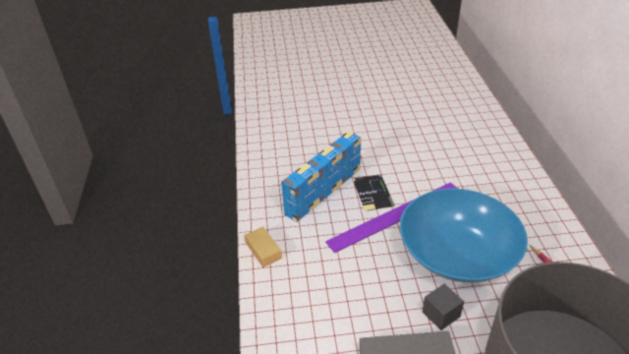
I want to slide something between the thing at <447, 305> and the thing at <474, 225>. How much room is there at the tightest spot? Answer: About 0.8 centimeters
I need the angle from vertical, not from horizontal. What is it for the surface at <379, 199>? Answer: About 90°
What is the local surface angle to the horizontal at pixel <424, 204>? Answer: About 61°
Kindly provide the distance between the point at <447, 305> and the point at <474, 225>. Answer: About 19.0 centimeters
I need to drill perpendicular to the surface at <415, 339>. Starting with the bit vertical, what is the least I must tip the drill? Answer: About 0°
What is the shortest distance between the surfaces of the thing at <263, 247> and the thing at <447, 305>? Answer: About 22.7 centimeters
